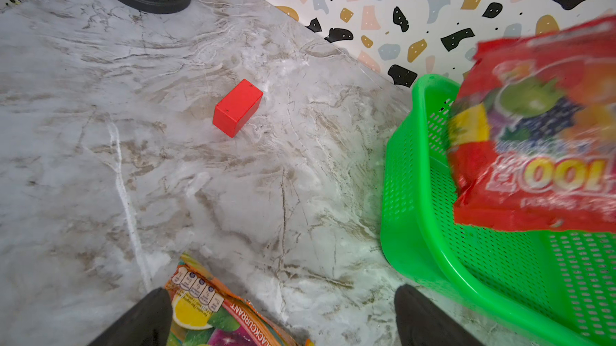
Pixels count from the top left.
<question>Is the red bag at column 532, row 152 still farther away than 25cm along the line the tool tip is pointing? Answer yes or no.</question>
<answer>No.</answer>
<question>On which side, left or right, of the fingers is the red bag at column 532, row 152? Tell me briefly.</question>
<answer>From what I can see, right.</answer>
<question>Does the robot need to move its hand up or down, as its camera sees things, to point at the red bag at column 532, row 152? Tell me briefly.</question>
<answer>Up, toward the red bag at column 532, row 152.</answer>
